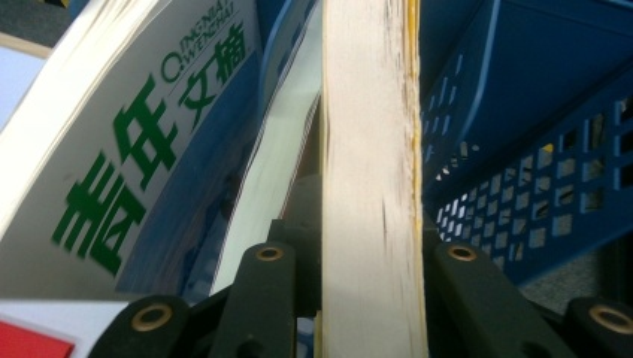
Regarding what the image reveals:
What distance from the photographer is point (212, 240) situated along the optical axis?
11.20 inches

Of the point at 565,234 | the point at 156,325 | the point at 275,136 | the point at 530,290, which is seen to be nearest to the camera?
the point at 156,325

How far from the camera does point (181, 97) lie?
0.583 ft

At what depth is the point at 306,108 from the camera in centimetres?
14.7

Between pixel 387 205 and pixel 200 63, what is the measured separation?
157mm

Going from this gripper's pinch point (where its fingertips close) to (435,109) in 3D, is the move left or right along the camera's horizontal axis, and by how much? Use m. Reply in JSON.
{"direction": "right", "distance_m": 0.058}

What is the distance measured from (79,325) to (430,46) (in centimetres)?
40.6

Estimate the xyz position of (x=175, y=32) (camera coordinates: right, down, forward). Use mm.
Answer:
(-67, -71, 155)

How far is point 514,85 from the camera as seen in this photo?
20.3 cm

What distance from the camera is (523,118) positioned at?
0.223m

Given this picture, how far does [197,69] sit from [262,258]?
0.476ft

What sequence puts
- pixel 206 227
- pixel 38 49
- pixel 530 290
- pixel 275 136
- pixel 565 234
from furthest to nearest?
pixel 530 290, pixel 38 49, pixel 206 227, pixel 565 234, pixel 275 136

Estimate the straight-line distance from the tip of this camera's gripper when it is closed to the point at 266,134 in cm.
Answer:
4.9

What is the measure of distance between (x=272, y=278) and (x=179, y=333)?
0.062 ft

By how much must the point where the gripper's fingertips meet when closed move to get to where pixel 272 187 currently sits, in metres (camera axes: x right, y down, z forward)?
(-0.027, -0.003, 0.021)

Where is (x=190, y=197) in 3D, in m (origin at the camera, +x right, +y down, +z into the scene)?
(-0.086, 0.013, 0.222)

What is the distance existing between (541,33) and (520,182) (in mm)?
100

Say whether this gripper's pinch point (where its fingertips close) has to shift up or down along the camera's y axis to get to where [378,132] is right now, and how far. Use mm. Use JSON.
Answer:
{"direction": "up", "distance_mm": 17}

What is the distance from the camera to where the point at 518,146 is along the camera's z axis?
0.242 meters

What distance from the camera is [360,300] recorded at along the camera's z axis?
6.1 centimetres

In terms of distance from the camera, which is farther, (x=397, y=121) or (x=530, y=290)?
(x=530, y=290)

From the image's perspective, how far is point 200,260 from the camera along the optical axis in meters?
0.270

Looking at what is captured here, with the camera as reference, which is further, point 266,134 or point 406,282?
point 266,134

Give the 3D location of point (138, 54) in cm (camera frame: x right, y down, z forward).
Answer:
(-7.7, -5.4, 13.9)

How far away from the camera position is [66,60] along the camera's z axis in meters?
0.126

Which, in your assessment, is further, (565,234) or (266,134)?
(565,234)

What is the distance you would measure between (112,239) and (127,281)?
1.35 inches
